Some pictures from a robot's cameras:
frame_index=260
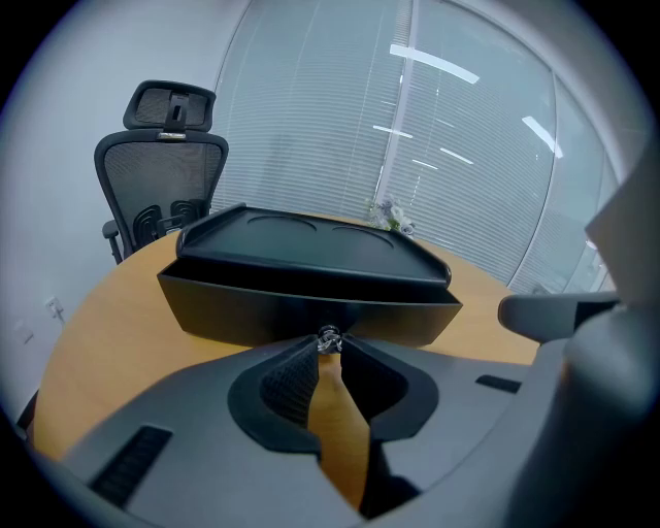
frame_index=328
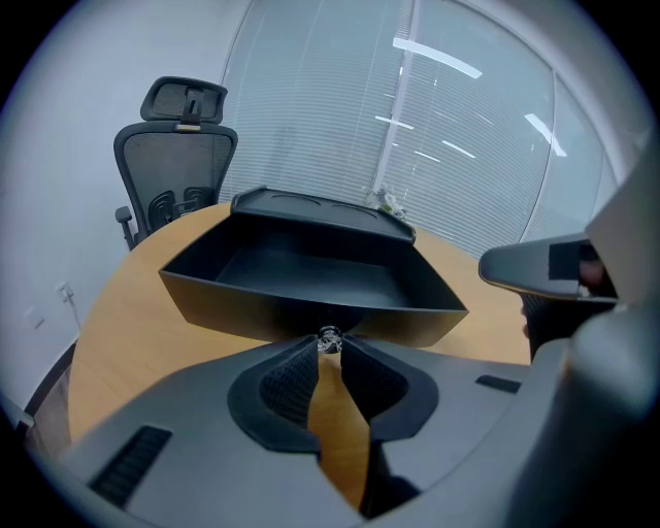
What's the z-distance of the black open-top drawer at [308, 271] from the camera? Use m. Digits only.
0.170
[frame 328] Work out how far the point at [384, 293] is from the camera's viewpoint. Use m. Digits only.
0.169
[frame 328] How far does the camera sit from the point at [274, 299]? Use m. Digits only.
0.098
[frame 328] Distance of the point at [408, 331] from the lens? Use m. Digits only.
0.116
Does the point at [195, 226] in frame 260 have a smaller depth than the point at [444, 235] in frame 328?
yes
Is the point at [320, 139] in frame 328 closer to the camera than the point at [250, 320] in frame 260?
no
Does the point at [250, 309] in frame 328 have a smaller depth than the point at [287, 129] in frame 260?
yes
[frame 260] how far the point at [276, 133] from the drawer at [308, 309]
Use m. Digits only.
0.874
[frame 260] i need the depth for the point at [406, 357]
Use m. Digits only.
0.062
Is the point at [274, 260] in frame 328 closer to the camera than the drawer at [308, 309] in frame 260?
no
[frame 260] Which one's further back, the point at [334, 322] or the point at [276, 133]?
point at [276, 133]
